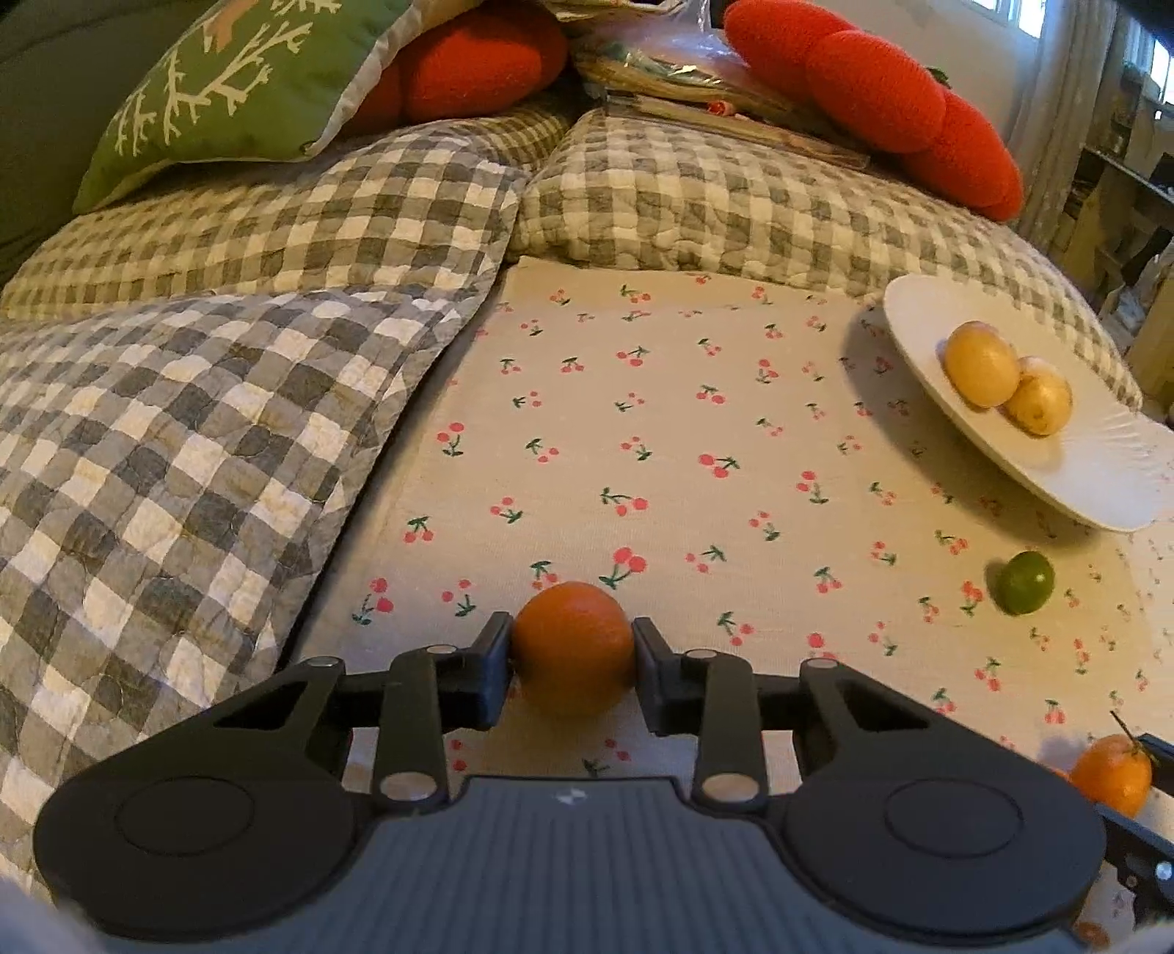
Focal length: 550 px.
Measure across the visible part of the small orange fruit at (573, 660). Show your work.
True span ~ 3.5 cm
Edges: (568, 582), (578, 717)
Span in the image = sqrt((578 - 568)**2 + (717 - 582)**2) = 135 px
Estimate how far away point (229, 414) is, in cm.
16.1
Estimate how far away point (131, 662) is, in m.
0.111
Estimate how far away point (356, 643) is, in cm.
16.8
